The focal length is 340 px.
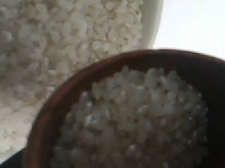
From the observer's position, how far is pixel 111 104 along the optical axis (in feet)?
0.34

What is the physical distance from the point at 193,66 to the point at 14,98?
7.7 centimetres

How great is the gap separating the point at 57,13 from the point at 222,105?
0.07 m

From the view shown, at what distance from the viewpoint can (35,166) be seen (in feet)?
0.26

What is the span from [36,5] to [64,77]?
3.3 centimetres

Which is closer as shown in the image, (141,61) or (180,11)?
(141,61)

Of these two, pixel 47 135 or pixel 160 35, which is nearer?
pixel 47 135

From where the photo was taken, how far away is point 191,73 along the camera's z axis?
0.365ft

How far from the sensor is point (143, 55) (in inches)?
4.27

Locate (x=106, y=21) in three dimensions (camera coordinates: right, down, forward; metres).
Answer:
(-0.002, -0.027, 0.150)

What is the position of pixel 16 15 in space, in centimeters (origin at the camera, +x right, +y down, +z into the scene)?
(-3.5, -2.5, 13.2)

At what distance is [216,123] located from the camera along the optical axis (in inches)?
4.59

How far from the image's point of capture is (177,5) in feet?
0.77

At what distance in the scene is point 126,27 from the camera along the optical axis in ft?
0.51

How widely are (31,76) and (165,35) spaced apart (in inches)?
4.86

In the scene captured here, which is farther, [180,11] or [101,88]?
[180,11]

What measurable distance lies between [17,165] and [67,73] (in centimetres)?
6.2

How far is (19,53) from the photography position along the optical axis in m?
0.14

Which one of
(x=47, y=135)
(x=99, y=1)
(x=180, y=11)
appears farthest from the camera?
(x=180, y=11)

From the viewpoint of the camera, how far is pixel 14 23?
0.438 ft

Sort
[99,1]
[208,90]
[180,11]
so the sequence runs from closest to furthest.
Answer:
[208,90]
[99,1]
[180,11]

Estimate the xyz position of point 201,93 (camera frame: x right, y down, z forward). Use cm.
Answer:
(3.0, 0.3, 11.4)

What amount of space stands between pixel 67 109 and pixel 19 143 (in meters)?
0.07
